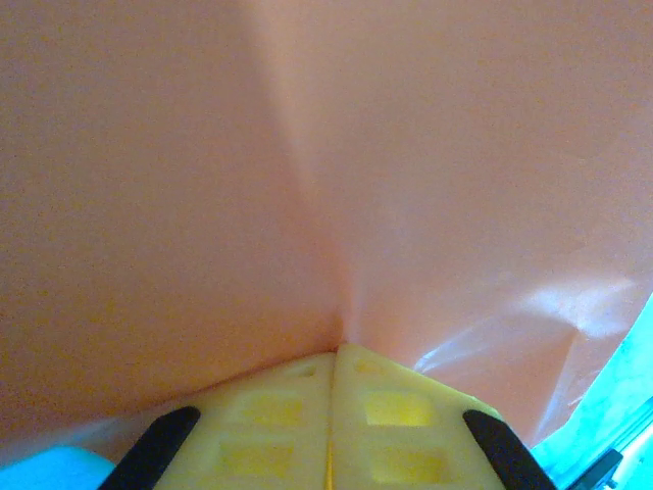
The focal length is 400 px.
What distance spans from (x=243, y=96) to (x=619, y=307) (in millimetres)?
198

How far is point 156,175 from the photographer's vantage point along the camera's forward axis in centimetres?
6.1

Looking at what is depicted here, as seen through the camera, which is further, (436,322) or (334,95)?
(436,322)

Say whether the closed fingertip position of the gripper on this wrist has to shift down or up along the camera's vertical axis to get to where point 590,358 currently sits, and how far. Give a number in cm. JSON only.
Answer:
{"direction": "down", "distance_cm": 2.6}

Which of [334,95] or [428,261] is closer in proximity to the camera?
[334,95]

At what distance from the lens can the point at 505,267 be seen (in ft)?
0.40

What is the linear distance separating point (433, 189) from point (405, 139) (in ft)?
0.05

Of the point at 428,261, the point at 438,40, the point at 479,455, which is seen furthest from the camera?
the point at 428,261

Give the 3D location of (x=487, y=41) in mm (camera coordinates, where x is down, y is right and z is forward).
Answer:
(-41, 33, 81)

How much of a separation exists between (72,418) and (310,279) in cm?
5.0

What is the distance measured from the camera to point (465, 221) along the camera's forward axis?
4.10 inches

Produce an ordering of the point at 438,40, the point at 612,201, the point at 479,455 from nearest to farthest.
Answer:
the point at 479,455
the point at 438,40
the point at 612,201

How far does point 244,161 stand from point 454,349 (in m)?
0.10

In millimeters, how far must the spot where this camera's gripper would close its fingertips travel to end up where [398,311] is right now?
23

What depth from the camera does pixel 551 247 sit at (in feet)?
0.43

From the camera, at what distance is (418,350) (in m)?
0.12

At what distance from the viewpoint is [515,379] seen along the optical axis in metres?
0.16

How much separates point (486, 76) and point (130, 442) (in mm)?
106

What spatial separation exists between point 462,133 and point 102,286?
0.08 metres

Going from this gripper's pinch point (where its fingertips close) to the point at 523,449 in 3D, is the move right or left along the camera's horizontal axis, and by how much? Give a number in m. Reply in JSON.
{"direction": "right", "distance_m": 0.027}

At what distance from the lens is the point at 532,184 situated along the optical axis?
11.1 cm

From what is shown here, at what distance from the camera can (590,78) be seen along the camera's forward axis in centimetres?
10.2

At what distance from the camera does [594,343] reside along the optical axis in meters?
0.19

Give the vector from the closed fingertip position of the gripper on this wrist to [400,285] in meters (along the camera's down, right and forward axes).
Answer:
(-0.019, 0.018, 0.005)

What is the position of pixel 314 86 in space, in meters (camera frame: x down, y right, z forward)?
(-0.027, -0.002, 0.068)

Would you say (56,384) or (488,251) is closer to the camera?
(56,384)

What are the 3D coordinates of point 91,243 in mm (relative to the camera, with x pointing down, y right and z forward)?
(0, -36, 61)
